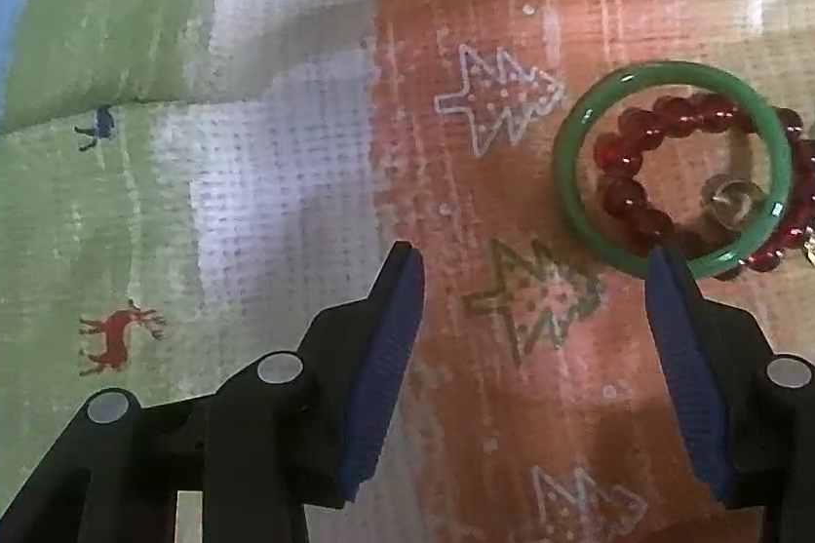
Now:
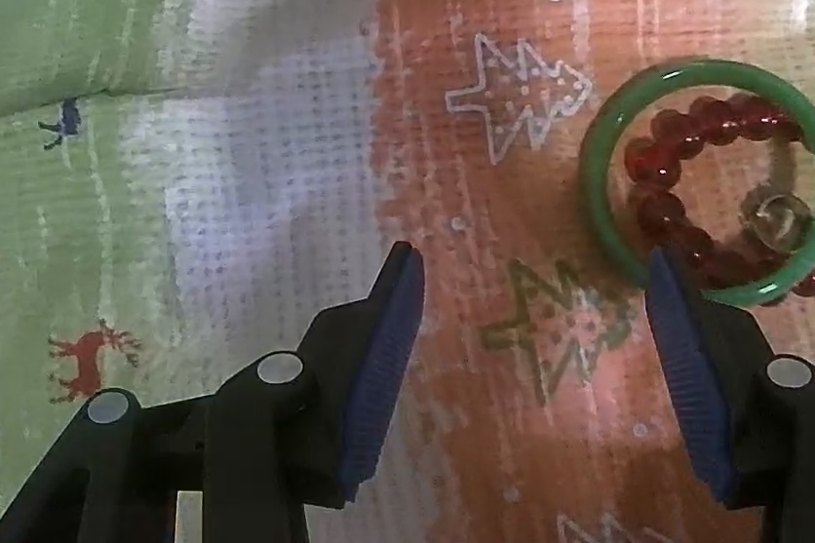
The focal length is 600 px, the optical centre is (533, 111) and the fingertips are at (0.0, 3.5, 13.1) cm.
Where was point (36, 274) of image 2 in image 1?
[69, 263]
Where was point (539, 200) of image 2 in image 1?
[517, 188]
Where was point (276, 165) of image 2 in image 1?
[287, 161]
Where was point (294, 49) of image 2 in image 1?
[302, 60]
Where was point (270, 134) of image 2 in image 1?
[281, 134]
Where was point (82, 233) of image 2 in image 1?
[113, 224]
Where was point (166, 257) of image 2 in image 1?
[190, 243]
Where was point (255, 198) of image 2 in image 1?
[269, 190]
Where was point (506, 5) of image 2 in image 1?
[486, 19]
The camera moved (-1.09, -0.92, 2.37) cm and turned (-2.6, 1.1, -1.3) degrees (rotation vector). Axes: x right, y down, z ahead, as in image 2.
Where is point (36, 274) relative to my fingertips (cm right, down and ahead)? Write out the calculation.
Match in image 1: (69, 263)
Lens distortion: too large to triangulate
Depth ≈ 13.6 cm
Right of the camera ≈ -15.7 cm
Down from the camera ≈ 5.2 cm
Offset = (right, down, depth) - fingertips = (-15.7, 5.2, 13.6) - (0.0, 3.5, 13.1) = (-15.7, 1.7, 0.5) cm
If I closed now, would that point be between the fingertips? no
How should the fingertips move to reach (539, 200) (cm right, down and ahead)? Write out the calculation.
Match in image 1: (517, 188)
Lens distortion: small
Without the rotation = (517, 188) rotated by (2.6, -1.1, 1.3) degrees = (504, 160)
Parallax in y = 160 - 200 = -40 px
Pixels from centre = 160 - 111 = 49 px
Depth = (focal length * move down - pixels from centre * move ahead) / parallax = (600 * (-0.92) - 49 * 2.37) / (-40) = (-552 - 116.13) / (-40) = -668.13 / (-40) = 16.7 cm
Right of the camera = (x - centre x) * depth / focal length = (539 - 533) * 16.7 / 600 = 0.2 cm
Down from the camera = (y - centre y) * depth / focal length = (200 - 111) * 16.7 / 600 = 2.5 cm
Offset = (right, down, depth) - fingertips = (0.2, 2.5, 16.7) - (0.0, 3.5, 13.1) = (0.2, -1.0, 3.6) cm
If I closed now, would that point be between the fingertips? no
